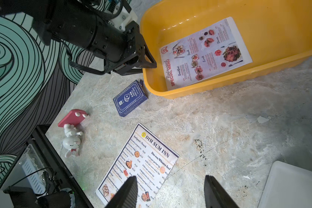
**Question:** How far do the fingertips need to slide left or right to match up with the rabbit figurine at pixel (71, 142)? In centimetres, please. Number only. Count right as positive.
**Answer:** -28.6

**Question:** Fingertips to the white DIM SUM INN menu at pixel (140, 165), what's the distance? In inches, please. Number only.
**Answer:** 9.7

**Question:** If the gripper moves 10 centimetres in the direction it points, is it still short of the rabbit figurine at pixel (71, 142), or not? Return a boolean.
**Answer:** True

